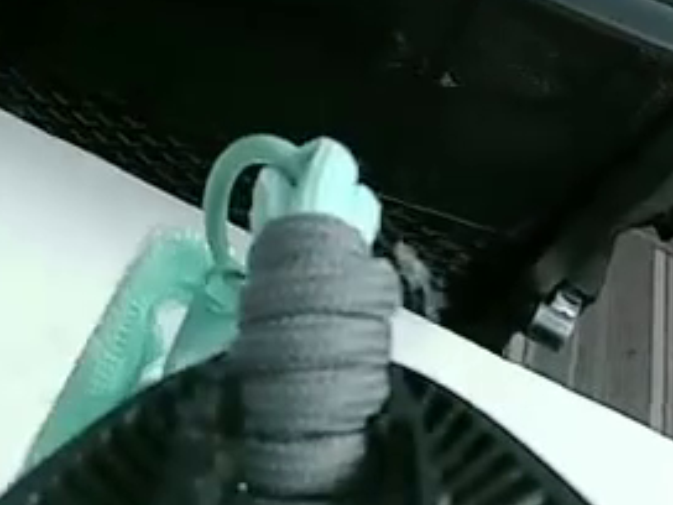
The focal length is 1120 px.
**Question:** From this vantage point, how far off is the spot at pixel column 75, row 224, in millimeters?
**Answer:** 557 mm

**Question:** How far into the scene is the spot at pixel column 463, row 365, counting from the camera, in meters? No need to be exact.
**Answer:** 0.59 m

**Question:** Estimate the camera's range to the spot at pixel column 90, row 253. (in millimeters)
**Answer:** 547 mm

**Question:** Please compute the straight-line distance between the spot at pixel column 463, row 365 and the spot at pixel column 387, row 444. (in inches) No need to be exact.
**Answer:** 19 in

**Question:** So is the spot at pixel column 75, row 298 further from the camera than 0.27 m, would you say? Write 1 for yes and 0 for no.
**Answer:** 1

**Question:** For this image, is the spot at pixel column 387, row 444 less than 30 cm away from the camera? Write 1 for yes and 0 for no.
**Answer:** 1

